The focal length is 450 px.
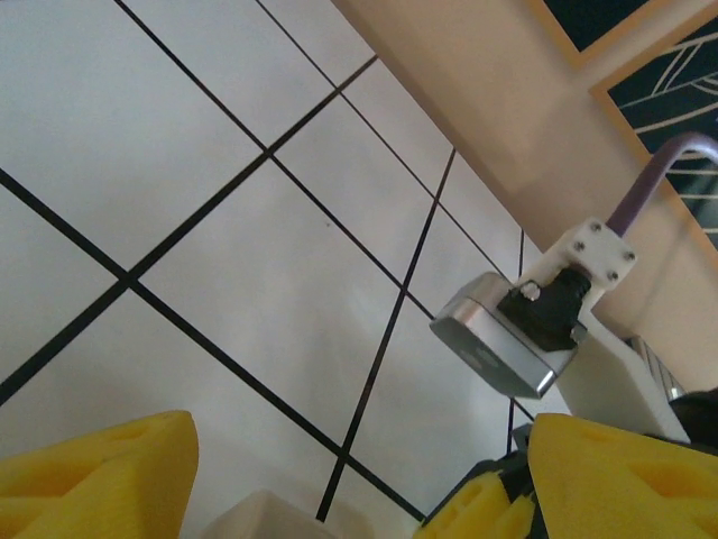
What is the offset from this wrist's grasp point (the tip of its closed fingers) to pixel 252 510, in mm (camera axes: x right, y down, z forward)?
(-33, 39, 42)

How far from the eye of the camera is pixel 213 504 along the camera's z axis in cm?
13.1

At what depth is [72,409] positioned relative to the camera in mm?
118

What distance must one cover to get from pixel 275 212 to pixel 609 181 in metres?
0.369

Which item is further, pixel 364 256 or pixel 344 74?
pixel 344 74

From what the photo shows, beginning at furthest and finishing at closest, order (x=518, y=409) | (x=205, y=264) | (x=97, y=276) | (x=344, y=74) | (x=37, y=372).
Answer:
(x=344, y=74) > (x=518, y=409) > (x=205, y=264) > (x=97, y=276) > (x=37, y=372)

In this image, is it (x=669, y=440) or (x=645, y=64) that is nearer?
(x=669, y=440)

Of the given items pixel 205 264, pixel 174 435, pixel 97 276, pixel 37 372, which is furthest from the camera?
pixel 205 264

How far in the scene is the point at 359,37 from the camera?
35.1 cm

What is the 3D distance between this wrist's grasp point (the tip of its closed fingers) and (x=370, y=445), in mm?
94

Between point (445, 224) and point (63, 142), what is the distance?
0.229 meters

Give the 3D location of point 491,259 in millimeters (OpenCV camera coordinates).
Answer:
(102, -9, 336)

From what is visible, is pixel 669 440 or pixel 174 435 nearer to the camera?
pixel 174 435

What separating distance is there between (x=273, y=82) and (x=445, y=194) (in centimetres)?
15.0

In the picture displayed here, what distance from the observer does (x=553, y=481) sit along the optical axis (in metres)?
0.084

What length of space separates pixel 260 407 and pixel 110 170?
0.099 meters

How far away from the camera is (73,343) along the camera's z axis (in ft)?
0.409

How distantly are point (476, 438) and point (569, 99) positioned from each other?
0.322m

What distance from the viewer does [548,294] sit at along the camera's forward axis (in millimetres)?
137

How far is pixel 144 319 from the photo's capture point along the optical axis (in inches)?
5.55

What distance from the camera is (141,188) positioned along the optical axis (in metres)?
0.161

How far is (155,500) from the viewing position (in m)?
0.076

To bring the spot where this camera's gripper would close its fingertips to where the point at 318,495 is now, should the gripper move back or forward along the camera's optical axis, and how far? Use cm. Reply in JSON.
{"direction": "forward", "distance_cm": 6.2}

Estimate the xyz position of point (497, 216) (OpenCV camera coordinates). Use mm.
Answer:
(122, -48, 383)

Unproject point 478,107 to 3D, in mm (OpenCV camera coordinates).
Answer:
(116, -157, 422)

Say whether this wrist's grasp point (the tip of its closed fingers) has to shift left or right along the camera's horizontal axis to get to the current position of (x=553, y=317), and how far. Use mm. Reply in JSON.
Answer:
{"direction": "right", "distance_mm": 59}

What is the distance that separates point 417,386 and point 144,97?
176mm
